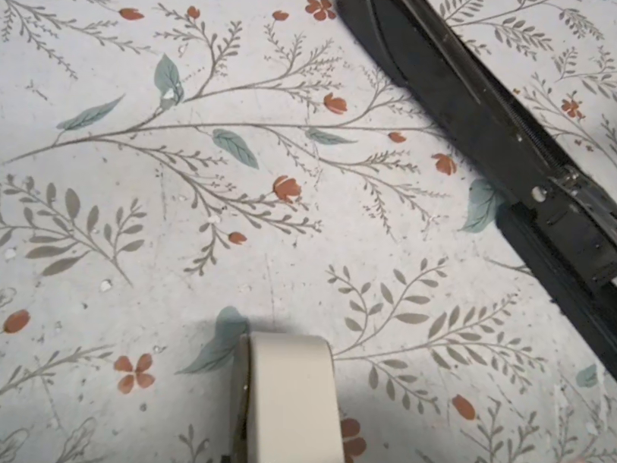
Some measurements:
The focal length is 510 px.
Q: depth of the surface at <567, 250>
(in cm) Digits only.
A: 20.9
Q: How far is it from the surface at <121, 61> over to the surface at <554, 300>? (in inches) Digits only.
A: 8.0
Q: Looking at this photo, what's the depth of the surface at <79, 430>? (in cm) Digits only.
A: 14.5
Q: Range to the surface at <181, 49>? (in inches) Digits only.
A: 9.1
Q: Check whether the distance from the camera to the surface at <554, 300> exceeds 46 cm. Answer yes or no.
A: No
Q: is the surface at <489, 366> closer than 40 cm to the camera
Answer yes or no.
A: Yes
